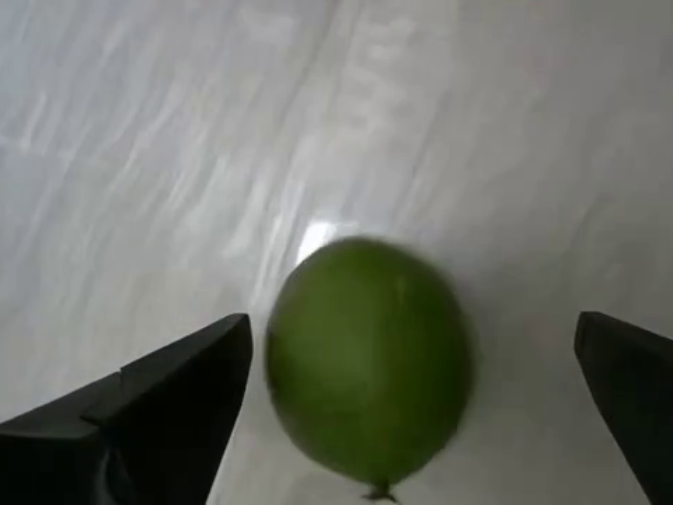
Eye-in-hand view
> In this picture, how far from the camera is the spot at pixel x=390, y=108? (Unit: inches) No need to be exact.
5 inches
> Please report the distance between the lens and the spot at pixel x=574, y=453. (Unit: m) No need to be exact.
0.12 metres
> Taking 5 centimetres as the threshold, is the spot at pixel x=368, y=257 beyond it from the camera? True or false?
true
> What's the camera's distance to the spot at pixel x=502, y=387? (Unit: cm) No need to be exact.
12 centimetres
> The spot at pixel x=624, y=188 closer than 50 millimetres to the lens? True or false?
false
